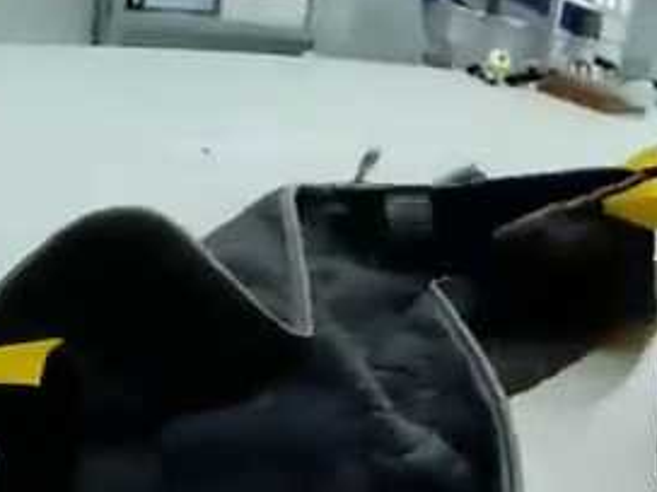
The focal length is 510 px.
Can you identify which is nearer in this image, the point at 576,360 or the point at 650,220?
the point at 650,220

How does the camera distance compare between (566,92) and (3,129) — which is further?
(566,92)

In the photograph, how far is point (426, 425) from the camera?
0.20m

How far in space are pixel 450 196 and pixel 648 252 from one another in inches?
5.35

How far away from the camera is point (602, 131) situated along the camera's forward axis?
3.115ft

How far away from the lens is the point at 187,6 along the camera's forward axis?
214.2 centimetres

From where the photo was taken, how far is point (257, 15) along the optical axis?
2301mm

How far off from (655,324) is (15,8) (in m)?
2.71

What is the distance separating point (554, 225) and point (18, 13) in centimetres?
263.7

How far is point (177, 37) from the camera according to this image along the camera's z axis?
235.8 cm

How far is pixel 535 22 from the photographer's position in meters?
3.72

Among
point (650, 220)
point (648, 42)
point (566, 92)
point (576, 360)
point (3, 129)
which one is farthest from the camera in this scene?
point (648, 42)

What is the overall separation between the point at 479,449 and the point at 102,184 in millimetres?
331

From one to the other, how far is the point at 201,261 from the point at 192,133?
0.38 metres

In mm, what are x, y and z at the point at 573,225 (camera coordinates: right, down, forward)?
(142, -7, 276)

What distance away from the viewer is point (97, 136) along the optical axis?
46.7 centimetres

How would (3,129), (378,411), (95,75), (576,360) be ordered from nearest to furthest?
(378,411) < (576,360) < (3,129) < (95,75)

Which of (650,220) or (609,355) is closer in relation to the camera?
(650,220)

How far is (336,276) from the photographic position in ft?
1.01

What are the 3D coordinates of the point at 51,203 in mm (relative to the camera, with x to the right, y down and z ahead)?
(-202, -21, 337)

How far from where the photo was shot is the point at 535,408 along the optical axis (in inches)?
9.40

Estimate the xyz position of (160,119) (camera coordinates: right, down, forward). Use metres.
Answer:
(-0.194, -0.138, 0.552)

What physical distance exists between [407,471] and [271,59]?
1.03 m
